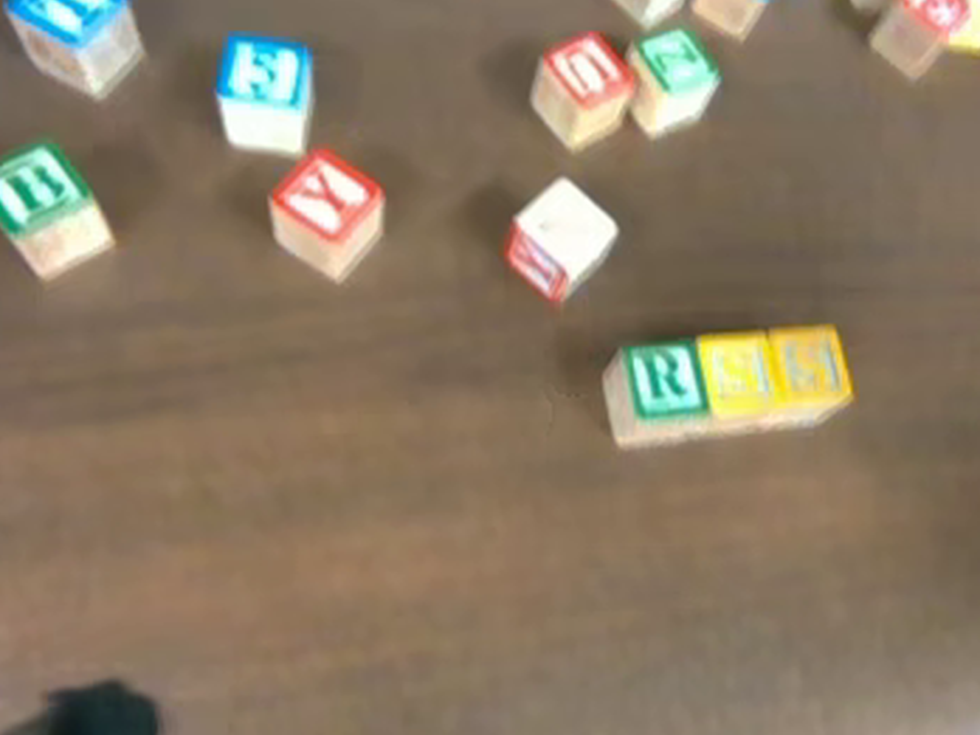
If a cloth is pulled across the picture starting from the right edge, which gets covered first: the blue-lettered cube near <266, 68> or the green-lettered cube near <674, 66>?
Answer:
the green-lettered cube
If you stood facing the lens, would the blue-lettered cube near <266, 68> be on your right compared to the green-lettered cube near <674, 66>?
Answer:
yes
